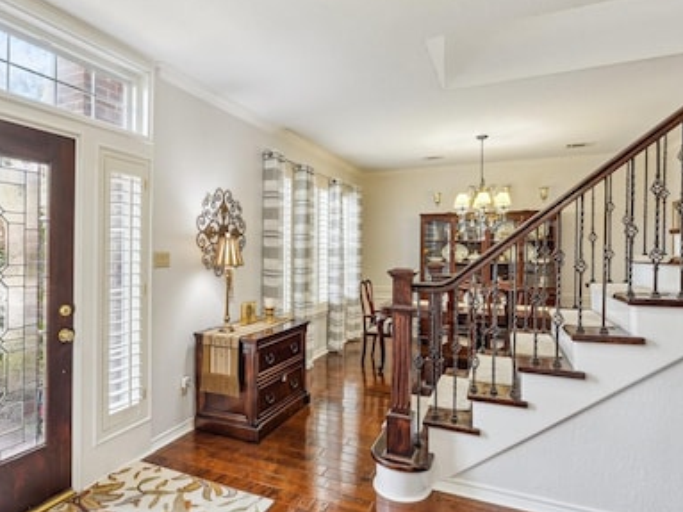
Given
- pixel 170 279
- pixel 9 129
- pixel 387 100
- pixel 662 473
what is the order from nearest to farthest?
pixel 9 129 < pixel 662 473 < pixel 170 279 < pixel 387 100

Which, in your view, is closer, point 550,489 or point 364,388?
point 550,489

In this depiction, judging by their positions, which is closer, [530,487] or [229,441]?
[530,487]

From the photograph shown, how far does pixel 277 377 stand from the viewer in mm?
3659

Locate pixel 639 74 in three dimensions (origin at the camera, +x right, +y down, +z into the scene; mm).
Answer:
(2254, -1448, 3903)

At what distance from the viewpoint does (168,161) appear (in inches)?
123

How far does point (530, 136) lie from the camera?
230 inches

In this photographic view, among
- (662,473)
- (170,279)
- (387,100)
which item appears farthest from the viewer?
(387,100)

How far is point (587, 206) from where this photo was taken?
7.40m

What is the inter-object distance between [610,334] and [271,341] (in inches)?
84.9

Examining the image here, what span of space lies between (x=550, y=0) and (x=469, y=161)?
491 cm

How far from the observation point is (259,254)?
15.2ft

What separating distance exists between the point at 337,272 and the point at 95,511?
174 inches

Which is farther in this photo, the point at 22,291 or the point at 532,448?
the point at 532,448

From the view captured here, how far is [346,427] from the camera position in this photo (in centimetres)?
375

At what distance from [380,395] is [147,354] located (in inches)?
96.1

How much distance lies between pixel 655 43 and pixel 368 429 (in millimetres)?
3501

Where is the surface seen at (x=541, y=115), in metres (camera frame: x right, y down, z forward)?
(1.96, -1.46, 4.92)

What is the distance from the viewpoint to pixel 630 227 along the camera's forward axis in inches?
114

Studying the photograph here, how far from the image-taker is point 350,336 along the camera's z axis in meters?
7.18

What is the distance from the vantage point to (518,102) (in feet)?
14.6

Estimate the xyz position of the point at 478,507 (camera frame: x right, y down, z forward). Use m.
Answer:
(0.72, 1.39, 2.79)

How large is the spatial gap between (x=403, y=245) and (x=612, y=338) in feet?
17.3
